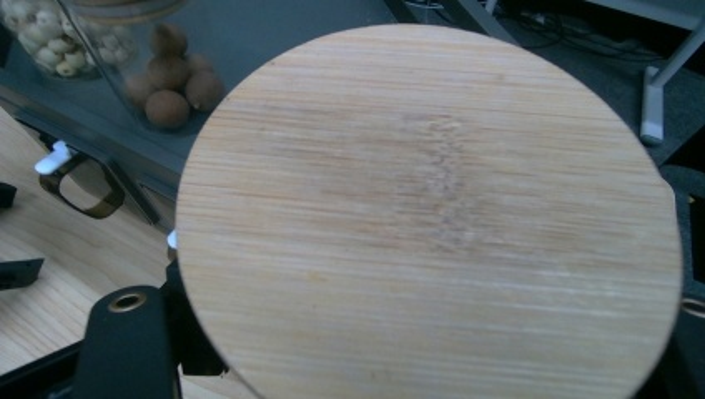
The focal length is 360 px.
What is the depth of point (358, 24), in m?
0.295
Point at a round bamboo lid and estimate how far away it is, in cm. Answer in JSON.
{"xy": [428, 216], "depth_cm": 6.5}
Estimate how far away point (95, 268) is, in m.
0.294
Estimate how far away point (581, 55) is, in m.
1.609
